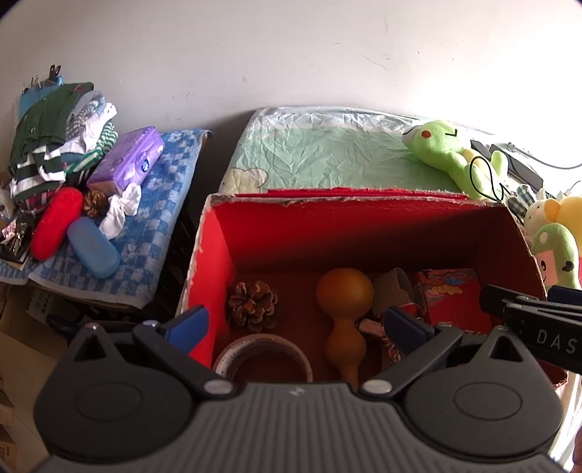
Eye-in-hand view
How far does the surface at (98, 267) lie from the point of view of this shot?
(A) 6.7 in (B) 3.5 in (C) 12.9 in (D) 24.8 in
(C)
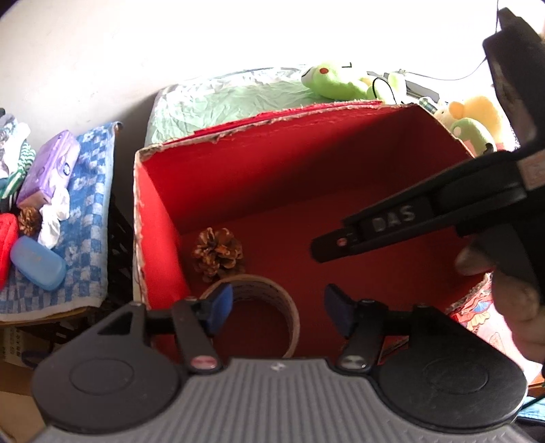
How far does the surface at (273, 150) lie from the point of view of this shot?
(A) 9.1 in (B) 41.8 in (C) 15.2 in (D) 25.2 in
(A)
